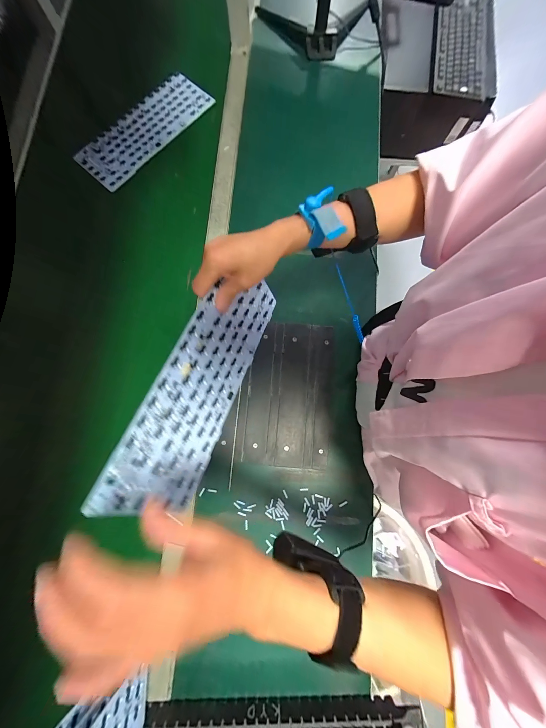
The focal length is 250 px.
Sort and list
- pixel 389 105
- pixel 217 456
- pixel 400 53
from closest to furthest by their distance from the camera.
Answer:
pixel 217 456
pixel 389 105
pixel 400 53

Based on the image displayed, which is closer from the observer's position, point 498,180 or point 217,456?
point 498,180

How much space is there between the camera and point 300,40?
1.887ft

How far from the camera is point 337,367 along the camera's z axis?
44.3 cm

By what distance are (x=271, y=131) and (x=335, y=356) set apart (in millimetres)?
692

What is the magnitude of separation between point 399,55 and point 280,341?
1.02 metres

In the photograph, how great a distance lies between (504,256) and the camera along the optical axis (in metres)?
0.17

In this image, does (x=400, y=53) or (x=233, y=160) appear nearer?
(x=233, y=160)

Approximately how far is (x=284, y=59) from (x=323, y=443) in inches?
34.07

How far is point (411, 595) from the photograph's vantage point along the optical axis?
22.3 cm

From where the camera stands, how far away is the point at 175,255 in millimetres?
658

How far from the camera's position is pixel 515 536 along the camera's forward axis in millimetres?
153

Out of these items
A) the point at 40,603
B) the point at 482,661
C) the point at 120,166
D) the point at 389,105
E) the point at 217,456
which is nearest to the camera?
the point at 40,603

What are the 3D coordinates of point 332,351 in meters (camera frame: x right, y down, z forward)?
(0.107, -0.023, 0.450)

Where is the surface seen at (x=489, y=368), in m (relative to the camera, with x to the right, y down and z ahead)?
(0.146, 0.003, 0.169)

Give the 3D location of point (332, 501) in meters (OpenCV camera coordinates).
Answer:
(0.101, 0.232, 0.424)

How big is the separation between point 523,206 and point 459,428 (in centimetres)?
15.3

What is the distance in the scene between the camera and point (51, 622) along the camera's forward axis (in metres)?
0.12

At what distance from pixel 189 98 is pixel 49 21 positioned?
382mm

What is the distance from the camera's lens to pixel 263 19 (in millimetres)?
588

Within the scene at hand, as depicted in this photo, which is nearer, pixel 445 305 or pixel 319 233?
pixel 445 305

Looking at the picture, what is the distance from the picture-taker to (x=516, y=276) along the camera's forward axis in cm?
16.1

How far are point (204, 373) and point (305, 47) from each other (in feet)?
2.66
